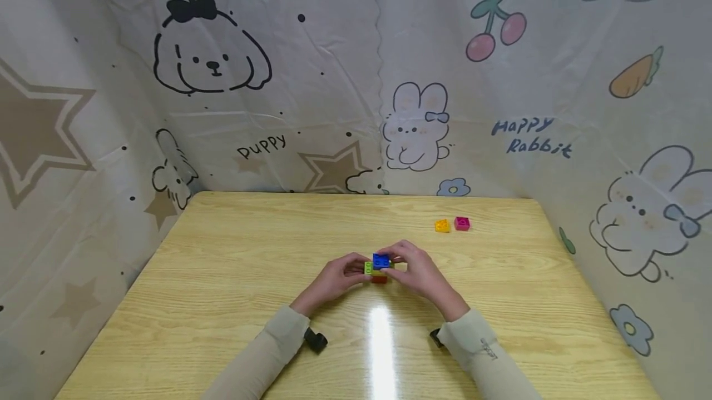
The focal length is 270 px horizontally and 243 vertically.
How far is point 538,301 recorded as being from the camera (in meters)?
0.57

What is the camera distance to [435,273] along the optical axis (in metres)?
0.49

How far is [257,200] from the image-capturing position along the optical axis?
2.633 ft

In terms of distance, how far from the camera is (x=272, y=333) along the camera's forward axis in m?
0.45

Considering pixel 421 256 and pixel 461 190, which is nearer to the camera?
pixel 421 256

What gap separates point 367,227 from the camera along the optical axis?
719 millimetres

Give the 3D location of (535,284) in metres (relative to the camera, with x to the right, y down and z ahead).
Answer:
(0.390, 0.203, 0.596)

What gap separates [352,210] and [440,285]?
0.36 m

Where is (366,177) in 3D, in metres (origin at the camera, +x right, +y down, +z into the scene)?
(0.026, -0.073, 0.766)

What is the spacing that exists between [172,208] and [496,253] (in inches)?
32.32

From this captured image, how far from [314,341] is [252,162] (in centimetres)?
51.8

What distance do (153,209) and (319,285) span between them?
0.45m

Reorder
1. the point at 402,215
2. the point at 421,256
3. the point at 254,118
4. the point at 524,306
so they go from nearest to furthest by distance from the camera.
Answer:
the point at 421,256 → the point at 524,306 → the point at 254,118 → the point at 402,215

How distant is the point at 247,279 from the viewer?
24.04 inches

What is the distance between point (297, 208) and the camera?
0.77 meters

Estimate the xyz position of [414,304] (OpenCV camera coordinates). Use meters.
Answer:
(0.120, 0.239, 0.565)

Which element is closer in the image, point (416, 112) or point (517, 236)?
point (416, 112)

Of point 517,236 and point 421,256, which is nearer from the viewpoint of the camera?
point 421,256

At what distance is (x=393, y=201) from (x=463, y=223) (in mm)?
199

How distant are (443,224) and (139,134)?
2.428 ft

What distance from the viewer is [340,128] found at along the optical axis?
0.65 meters

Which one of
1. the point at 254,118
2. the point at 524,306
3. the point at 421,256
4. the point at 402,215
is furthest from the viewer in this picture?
the point at 402,215

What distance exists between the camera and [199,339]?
51.5 centimetres
